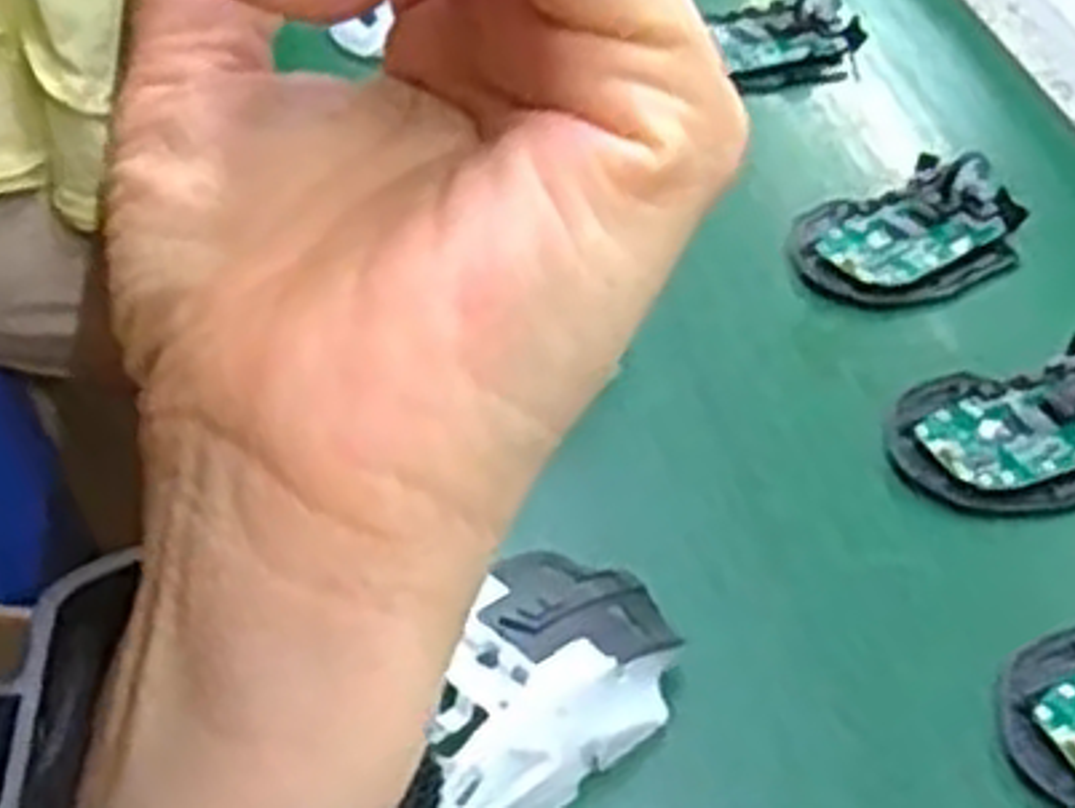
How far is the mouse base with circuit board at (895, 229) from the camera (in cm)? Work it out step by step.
Edges: (808, 288), (1007, 189)
Physical size ≈ 9.5 cm
Size in the image = sqrt((1007 - 808)^2 + (288 - 189)^2) = 222 px
Focal length ≈ 1630 px
Distance from the camera = focal length * physical size / size in the image = 1630 * 9.5 / 222 = 69.8 cm
